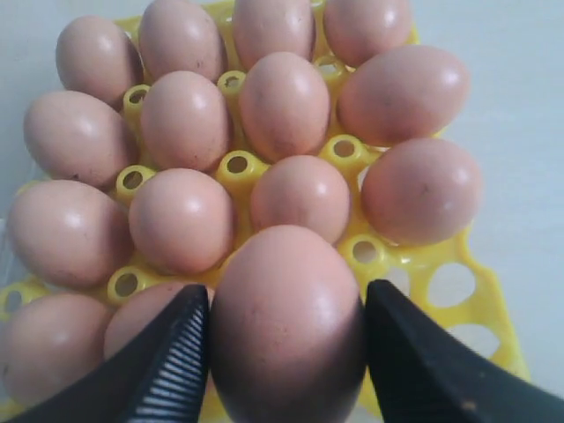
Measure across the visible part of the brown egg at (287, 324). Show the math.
Physical size ≈ 3.7 cm
Edge pixels: (209, 324), (362, 324)
Apparent size = 362 - 209 = 153 px
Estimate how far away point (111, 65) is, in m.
0.215
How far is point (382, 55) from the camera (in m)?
0.188
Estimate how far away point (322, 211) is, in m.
0.157
